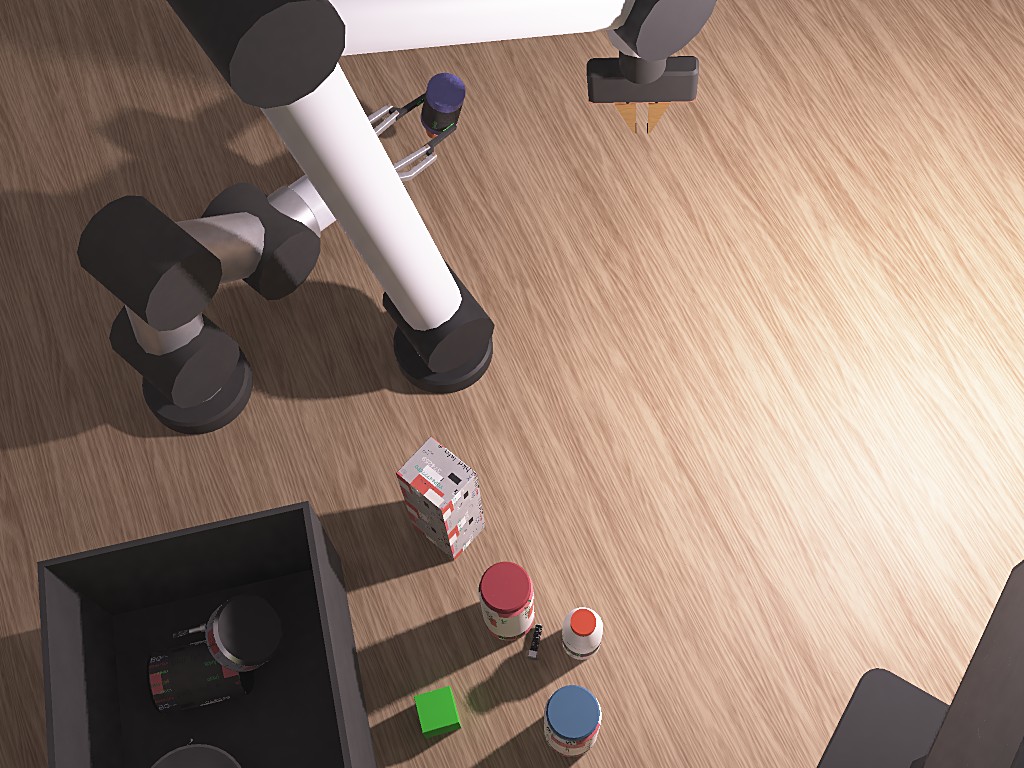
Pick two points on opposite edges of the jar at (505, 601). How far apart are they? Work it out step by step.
Real size ≈ 6.1 cm
Edge pixels: (480, 601), (533, 601)
Size in the image = 533 − 480 = 53 px
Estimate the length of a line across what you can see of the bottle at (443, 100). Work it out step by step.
Real size ≈ 9.6 cm
Edge pixels: (434, 137), (450, 74)
Size in the image = √((450 − 434)² + (137 − 74)²) = 65 px
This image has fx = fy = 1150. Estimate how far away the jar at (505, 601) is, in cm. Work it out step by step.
Depth = focal length × real size ÷ size in the image = 1150 × 6.1 ÷ 53 = 132.4 cm
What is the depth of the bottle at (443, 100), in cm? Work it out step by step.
Depth = focal length × real size ÷ size in the image = 1150 × 9.6 ÷ 65 = 169.8 cm
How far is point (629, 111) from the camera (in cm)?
138.7
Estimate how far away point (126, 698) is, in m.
1.41
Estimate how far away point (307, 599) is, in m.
1.45
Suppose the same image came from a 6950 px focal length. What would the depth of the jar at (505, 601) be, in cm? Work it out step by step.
Depth = focal length × real size ÷ size in the image = 6950 × 6.1 ÷ 53 = 799.9 cm
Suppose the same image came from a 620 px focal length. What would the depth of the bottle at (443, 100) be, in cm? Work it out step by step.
Depth = focal length × real size ÷ size in the image = 620 × 9.6 ÷ 65 = 91.6 cm
